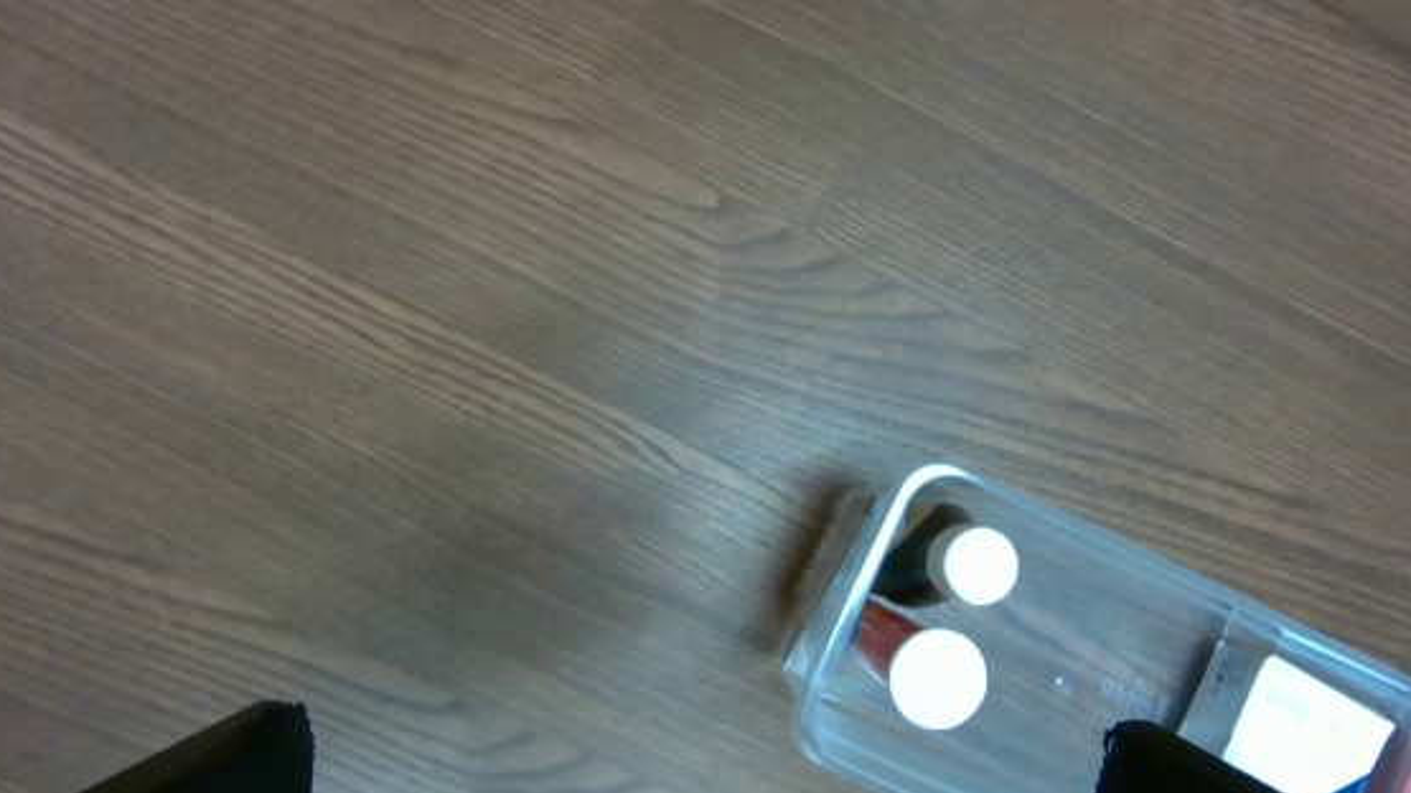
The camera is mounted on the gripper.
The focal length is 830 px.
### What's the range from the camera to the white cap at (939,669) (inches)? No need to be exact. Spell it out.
eleven inches

